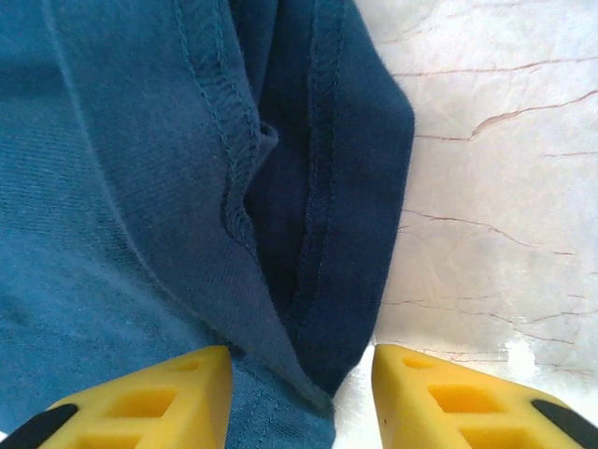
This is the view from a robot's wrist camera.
In this image, is point (302, 431) over 8.8 centimetres away from the camera? Yes or no? yes
What's the range from the camera to the stitched hem seen at (313, 185) in cm? 9.7 centimetres
how far between the stitched hem seen at (313, 185) and point (555, 75)
Give it in cm. 6.1 centimetres
camera to point (320, 229) distance pls
Give it in cm. 9.8 centimetres
Measure point (302, 431) to point (563, 171), straight line. Give it in cm. 10.3 centimetres
Give me the range from the camera to point (519, 233). Give it in cm. 9.1 centimetres
Range to point (382, 119) in cm? 9.2 centimetres
Depth of point (563, 171) from the viewer in cm? 8.6 centimetres
